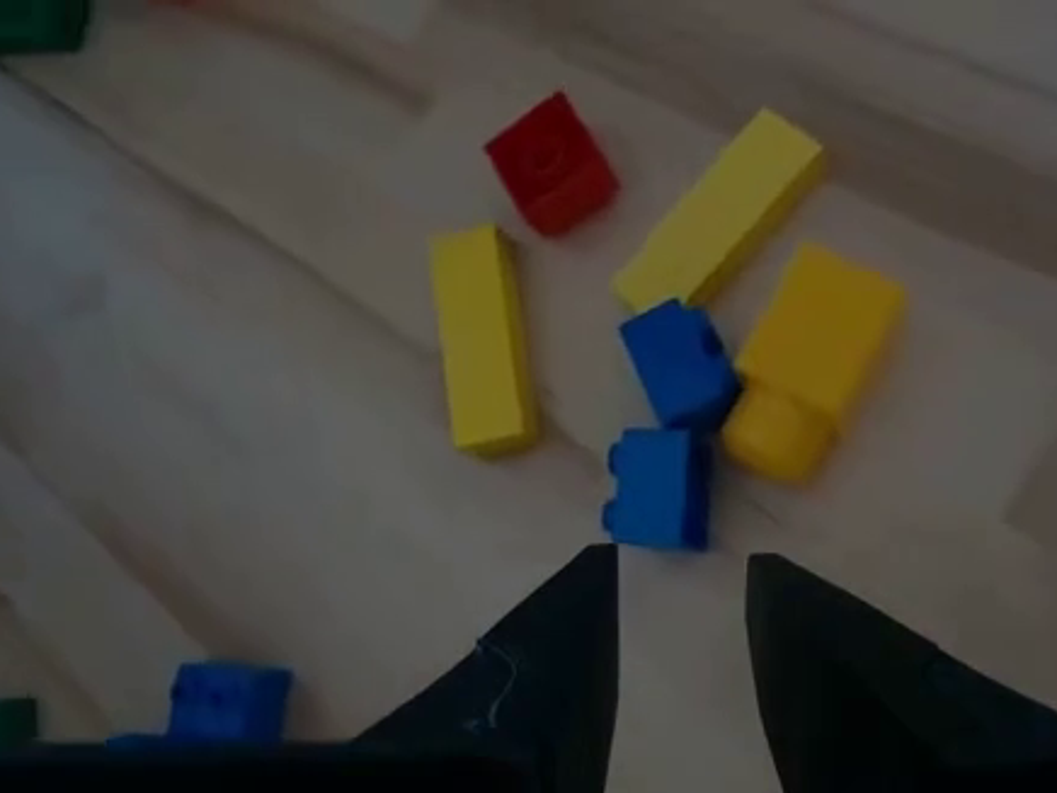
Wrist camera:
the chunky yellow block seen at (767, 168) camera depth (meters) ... 0.236
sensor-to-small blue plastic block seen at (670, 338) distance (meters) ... 0.217
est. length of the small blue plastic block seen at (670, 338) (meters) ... 0.038
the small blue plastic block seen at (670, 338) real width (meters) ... 0.024
